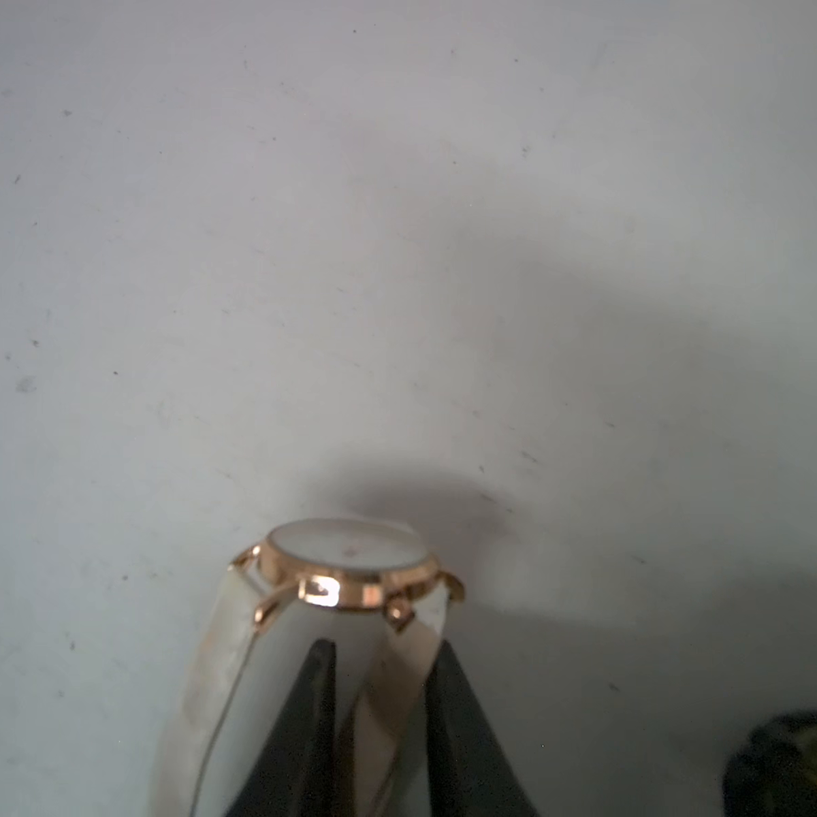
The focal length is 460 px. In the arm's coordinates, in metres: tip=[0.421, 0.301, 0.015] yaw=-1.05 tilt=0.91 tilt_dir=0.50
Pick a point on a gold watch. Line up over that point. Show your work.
Gold watch: pixel (346, 566)
Where the gripper would land: (384, 665)
Error right in the image: about -0.008 m
Error up in the image: about 0.016 m
Image right, in the arm's axes = (cos(yaw), sin(yaw)) = (cos(-1.05), sin(-1.05)) = (0.498, -0.867)
Image up, in the arm's axes = (-sin(yaw), cos(yaw)) = (0.867, 0.498)
Move = error right * image right + error up * image up = -0.008 * (0.498, -0.867) + 0.016 * (0.867, 0.498) = (0.010, 0.015) m
New position = tip + move = (0.421, 0.301) + (0.010, 0.015) = (0.431, 0.316) m
Length of the move = sqrt(0.010^2 + 0.015^2) = 0.018 m
Lined up already (within 0.02 m)? 0.018 < 0.02, so yes
